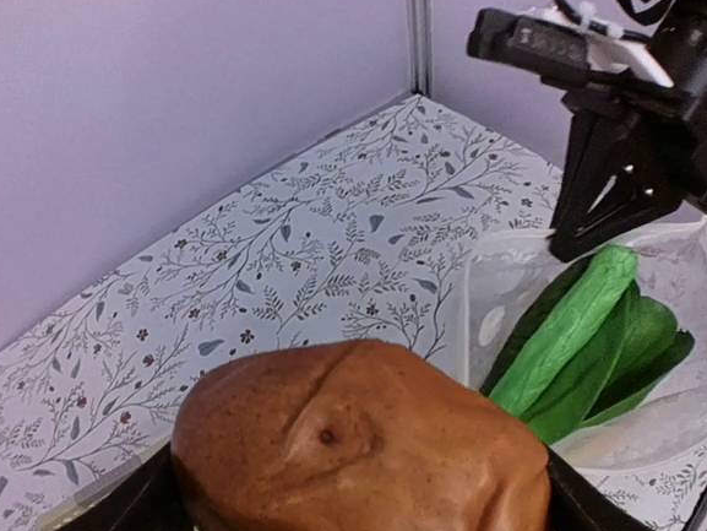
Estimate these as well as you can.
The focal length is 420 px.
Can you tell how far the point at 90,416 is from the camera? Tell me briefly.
About 15.9 inches from the camera.
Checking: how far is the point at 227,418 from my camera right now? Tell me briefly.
It's about 3.0 inches away.
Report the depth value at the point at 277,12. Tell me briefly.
I'd say 19.6 inches.
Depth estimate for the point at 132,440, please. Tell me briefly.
About 15.2 inches from the camera.
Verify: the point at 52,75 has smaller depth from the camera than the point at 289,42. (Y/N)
Y
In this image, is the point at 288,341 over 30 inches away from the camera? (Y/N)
N
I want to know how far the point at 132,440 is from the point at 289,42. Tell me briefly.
The distance is about 21.9 inches.
